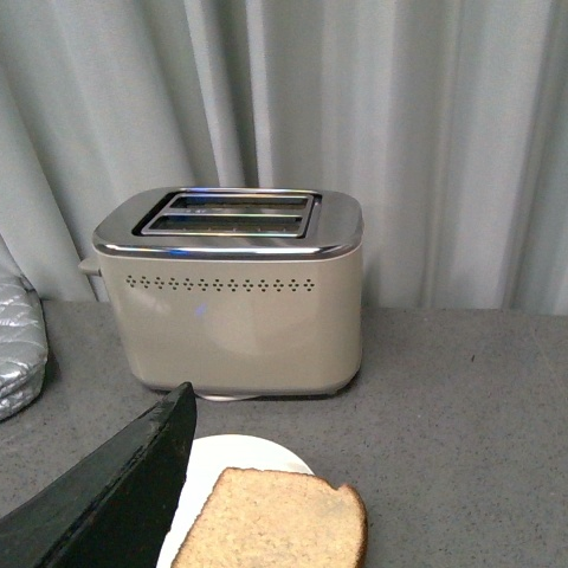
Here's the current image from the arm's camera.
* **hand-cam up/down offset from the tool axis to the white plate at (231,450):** down: 27cm
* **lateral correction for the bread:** left
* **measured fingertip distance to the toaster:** 34cm
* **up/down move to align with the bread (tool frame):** down: 26cm
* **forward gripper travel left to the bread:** 15cm
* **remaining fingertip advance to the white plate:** 22cm
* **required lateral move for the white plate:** left
